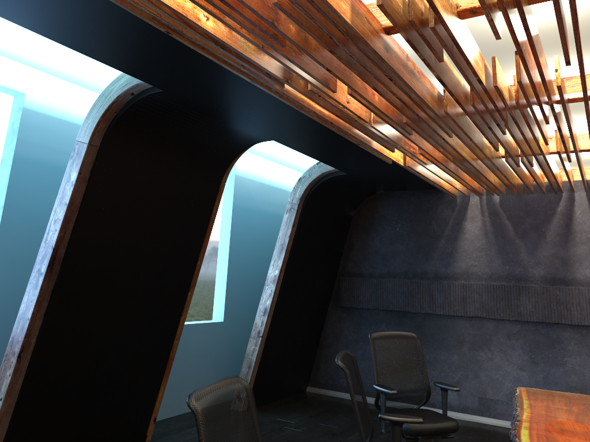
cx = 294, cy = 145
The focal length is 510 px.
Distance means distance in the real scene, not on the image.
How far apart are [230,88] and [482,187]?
4.53 meters

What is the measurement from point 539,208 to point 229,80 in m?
5.03

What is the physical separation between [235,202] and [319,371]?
293 centimetres

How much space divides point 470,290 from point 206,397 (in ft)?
18.6

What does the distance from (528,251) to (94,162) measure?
5.52 meters

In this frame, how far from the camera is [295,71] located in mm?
3112

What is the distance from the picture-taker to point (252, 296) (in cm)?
765

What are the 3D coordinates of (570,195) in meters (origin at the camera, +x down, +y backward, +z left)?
(0.66, -6.58, -3.59)

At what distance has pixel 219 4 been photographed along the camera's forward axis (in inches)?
94.5

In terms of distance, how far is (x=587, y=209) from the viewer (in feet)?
21.1

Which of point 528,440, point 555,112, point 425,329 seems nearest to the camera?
point 528,440

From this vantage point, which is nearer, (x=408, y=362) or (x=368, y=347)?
(x=408, y=362)

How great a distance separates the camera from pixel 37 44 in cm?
443

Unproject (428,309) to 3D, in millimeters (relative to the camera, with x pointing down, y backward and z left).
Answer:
(2321, -7141, -1885)

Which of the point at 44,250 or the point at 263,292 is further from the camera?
the point at 263,292

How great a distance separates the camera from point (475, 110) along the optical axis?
3896 millimetres

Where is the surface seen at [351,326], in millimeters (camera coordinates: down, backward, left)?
(2761, -7686, -854)

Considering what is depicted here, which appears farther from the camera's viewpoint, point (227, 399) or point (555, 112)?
point (555, 112)

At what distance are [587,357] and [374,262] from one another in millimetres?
2932

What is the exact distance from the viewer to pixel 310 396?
750 centimetres

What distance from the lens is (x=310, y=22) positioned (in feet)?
8.53

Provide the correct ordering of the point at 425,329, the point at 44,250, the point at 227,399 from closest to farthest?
the point at 227,399, the point at 44,250, the point at 425,329

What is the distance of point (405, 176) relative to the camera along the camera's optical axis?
6654mm
